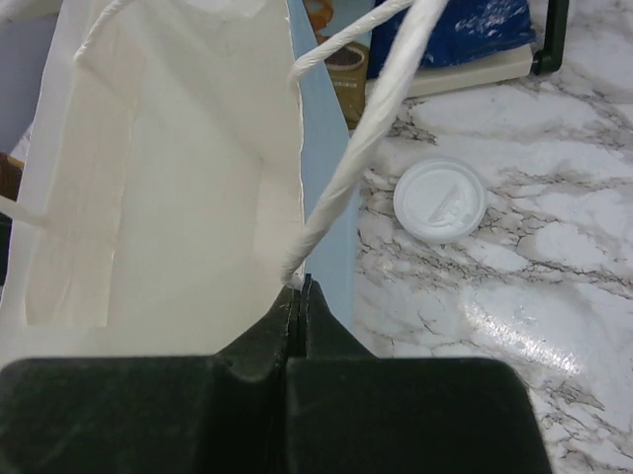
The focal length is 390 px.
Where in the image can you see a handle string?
[340,168]

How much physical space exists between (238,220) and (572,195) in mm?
342

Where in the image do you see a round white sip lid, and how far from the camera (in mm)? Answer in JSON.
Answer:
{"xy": [441, 200], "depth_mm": 408}

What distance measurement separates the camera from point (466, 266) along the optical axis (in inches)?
16.07

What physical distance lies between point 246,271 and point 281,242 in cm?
4.3

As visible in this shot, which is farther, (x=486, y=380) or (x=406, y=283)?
(x=406, y=283)

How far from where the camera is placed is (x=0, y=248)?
25.8cm

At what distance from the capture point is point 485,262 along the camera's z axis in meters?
0.41

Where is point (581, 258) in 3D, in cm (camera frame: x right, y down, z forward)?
(26.4, 1.9, 38.7)

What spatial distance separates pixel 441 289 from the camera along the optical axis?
0.41 m

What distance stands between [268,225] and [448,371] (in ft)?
1.10

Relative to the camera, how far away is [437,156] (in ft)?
1.44

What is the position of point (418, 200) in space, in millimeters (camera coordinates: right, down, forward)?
(107, -41, 416)

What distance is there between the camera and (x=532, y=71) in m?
0.43

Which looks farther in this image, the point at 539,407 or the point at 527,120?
the point at 527,120

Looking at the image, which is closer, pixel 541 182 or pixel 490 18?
pixel 490 18

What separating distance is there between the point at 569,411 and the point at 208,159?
395 millimetres

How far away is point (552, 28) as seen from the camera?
401 millimetres

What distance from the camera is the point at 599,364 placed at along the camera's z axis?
36.3 cm
